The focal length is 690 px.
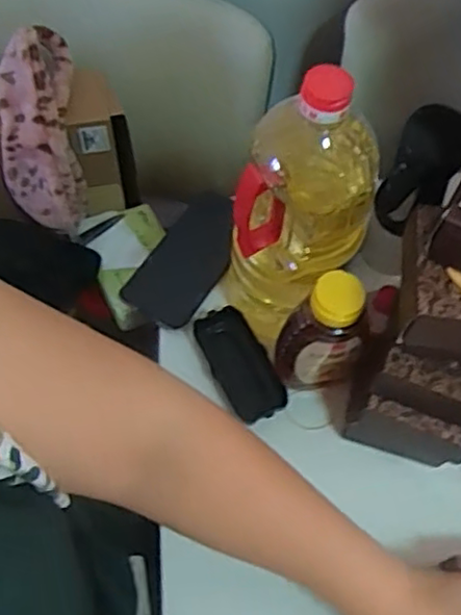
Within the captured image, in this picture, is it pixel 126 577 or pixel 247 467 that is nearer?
pixel 247 467

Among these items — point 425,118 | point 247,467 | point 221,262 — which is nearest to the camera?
point 247,467

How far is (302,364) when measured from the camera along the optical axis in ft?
1.935

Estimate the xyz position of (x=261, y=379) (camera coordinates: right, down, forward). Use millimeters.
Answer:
(29, 66, 643)

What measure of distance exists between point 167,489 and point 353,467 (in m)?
0.266

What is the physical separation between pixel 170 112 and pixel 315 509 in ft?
1.888

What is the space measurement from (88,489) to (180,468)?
0.056 m

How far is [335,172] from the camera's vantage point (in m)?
0.515

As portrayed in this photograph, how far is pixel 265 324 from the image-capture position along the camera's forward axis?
65.8cm

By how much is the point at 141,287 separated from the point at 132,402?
0.299 m

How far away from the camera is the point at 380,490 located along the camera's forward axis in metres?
0.624

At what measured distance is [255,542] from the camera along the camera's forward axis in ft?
1.450

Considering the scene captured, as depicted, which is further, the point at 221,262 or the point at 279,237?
the point at 221,262

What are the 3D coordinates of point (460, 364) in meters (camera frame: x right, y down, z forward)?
(0.169, 0.042, 0.519)

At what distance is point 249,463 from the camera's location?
0.431 m

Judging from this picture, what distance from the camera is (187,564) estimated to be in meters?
0.633

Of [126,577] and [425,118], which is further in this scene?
[126,577]

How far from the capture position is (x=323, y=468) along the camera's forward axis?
63.3 cm

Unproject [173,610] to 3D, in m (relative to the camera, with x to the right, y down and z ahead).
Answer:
(-0.051, 0.266, 0.621)

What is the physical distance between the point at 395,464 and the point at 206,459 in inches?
10.63

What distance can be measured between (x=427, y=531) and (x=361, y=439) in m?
0.091

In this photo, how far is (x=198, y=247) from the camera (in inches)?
26.97

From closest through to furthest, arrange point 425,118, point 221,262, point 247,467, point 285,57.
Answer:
1. point 247,467
2. point 425,118
3. point 221,262
4. point 285,57
